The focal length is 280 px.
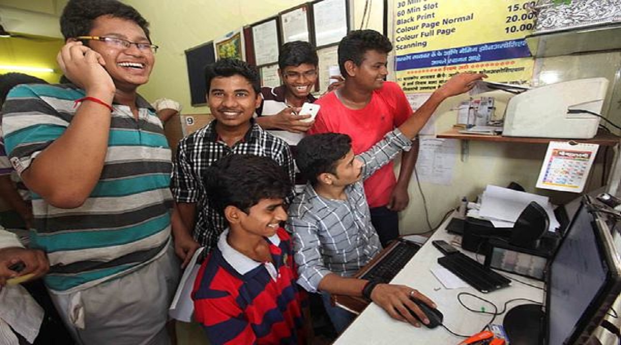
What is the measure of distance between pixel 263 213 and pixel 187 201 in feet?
1.86

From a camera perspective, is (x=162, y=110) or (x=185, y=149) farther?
(x=162, y=110)

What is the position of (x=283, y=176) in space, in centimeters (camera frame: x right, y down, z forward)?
(-10, 1, 101)

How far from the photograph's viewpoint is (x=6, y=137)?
71 cm

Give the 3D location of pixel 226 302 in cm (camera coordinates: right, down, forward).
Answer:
(-26, 41, 87)

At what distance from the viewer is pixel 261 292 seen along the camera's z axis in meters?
0.95

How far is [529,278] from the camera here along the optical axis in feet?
3.26

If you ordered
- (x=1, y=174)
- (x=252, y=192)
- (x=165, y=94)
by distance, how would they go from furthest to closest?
(x=165, y=94), (x=1, y=174), (x=252, y=192)

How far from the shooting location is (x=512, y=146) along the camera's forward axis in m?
1.43

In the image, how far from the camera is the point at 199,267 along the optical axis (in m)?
1.16

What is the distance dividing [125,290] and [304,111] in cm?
99

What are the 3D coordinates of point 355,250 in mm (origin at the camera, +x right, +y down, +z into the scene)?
(198, 344, 1242)

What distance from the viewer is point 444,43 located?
1470mm

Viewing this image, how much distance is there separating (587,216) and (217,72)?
1337 mm

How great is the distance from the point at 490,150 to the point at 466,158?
120 mm

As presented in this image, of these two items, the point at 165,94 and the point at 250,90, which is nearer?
the point at 250,90

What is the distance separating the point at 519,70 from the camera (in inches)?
51.7

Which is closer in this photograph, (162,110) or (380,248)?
(380,248)

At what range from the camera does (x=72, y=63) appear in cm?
75

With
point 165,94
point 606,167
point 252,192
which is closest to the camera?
point 252,192

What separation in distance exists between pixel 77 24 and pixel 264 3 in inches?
58.2

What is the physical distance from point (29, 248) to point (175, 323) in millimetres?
1118

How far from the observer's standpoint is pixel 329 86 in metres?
1.81
